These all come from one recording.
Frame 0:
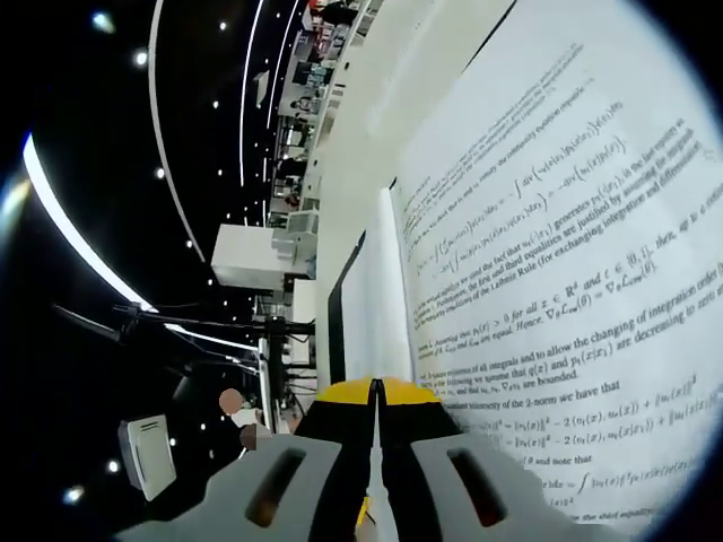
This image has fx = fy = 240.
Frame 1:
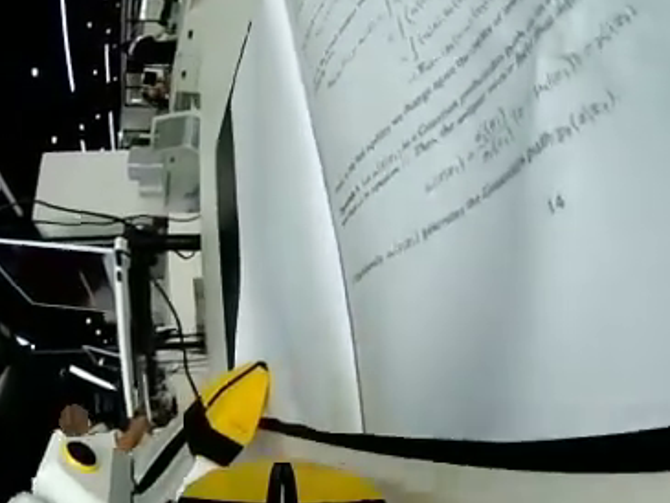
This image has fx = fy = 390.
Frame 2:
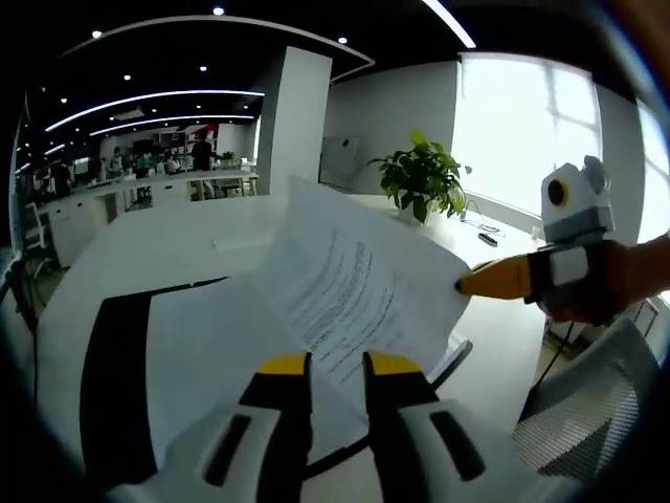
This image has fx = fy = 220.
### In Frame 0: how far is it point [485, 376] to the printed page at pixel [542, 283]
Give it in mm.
36 mm

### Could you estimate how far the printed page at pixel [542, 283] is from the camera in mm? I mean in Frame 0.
53 mm

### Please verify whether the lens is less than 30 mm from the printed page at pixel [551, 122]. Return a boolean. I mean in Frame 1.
false

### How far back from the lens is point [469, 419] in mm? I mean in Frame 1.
68 mm

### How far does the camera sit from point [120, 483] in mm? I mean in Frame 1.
188 mm

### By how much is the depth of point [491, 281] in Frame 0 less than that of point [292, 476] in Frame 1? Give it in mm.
22 mm

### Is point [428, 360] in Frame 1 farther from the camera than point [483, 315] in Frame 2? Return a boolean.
false

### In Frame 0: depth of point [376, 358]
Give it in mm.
170 mm

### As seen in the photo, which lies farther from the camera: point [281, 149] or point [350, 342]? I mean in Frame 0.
point [281, 149]

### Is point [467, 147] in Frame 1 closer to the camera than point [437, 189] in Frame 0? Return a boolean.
true

